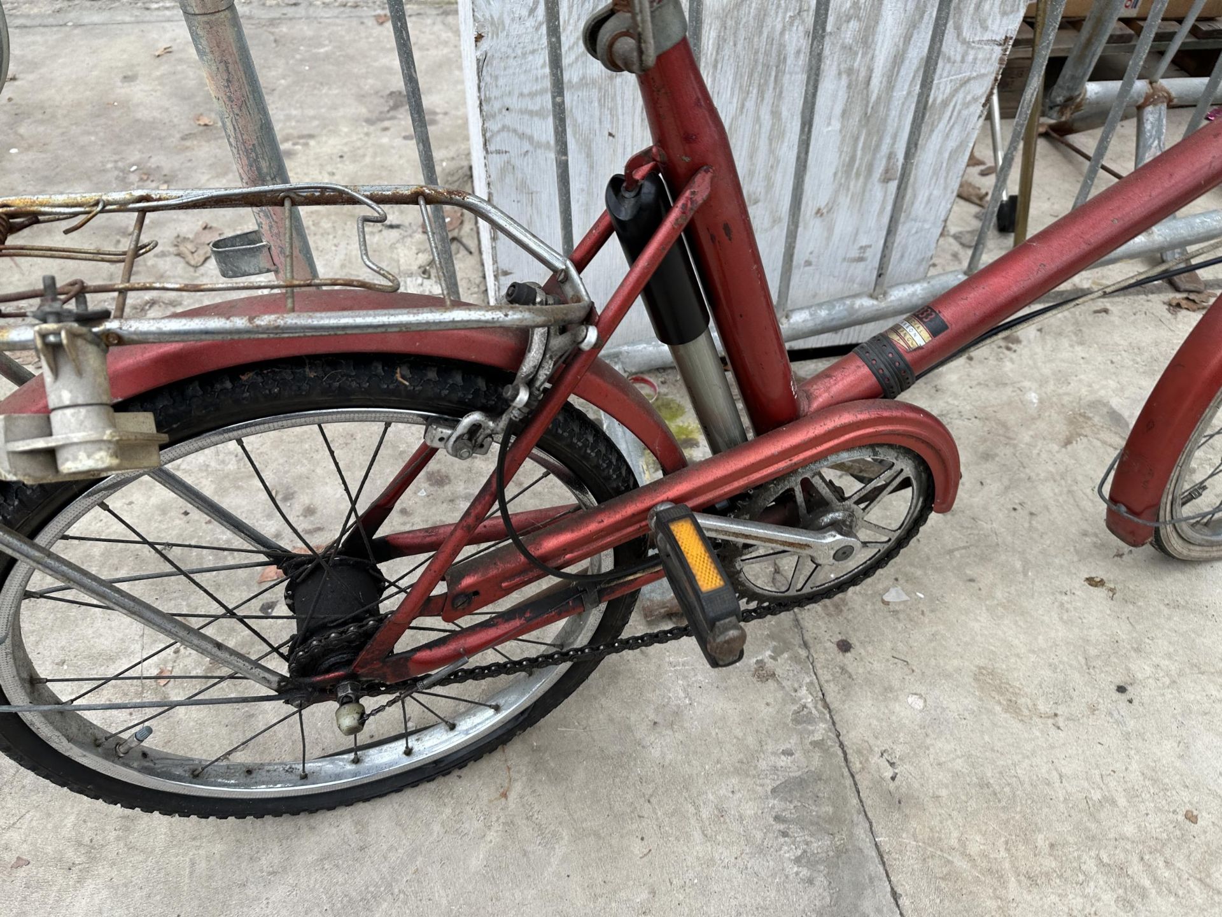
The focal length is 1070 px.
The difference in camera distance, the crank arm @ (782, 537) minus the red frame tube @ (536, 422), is 125mm.
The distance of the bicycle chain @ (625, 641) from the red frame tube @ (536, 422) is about 270mm.
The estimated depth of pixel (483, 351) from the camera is 727mm.
